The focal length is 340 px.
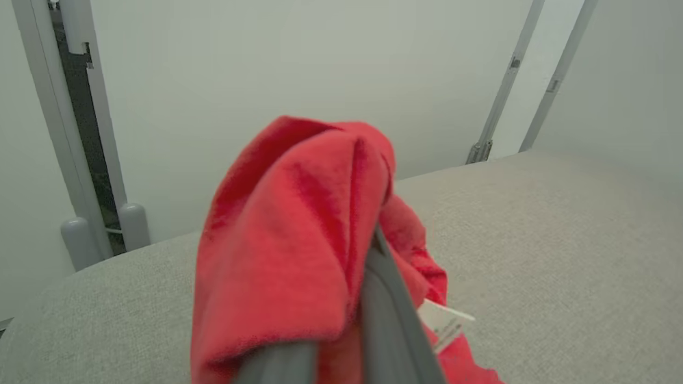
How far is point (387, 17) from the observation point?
641 millimetres

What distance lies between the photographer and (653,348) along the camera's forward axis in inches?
11.66

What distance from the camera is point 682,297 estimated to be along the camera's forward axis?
0.366 meters

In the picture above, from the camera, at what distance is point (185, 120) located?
53.7 centimetres

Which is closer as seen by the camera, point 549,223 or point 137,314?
point 137,314

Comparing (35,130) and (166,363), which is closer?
(166,363)

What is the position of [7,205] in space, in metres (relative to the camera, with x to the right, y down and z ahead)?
(-0.464, 0.019, 0.445)

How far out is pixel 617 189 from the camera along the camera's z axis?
59.4 cm

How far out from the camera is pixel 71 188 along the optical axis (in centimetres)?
48.7

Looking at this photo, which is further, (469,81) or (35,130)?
(469,81)

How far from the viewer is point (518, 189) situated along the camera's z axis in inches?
20.85

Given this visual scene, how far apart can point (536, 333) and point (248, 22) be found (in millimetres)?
543

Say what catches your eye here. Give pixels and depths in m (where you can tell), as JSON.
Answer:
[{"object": "seat", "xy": [591, 251], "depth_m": 0.407}, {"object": "clothing", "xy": [291, 216]}]

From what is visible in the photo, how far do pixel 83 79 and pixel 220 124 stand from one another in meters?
0.200

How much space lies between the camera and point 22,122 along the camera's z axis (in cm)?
40.9

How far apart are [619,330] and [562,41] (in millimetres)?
831

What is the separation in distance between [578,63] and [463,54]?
12.37 inches

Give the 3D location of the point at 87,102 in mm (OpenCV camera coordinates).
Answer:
(-349, -123, 446)
